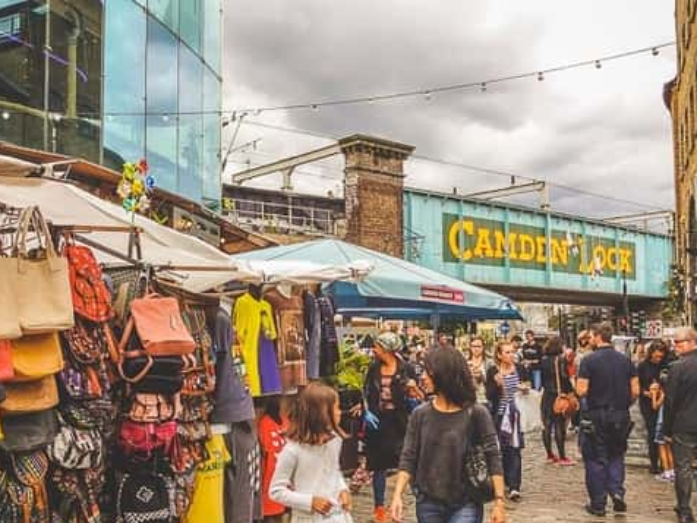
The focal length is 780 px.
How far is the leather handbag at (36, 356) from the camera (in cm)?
376.8
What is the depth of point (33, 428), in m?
3.80
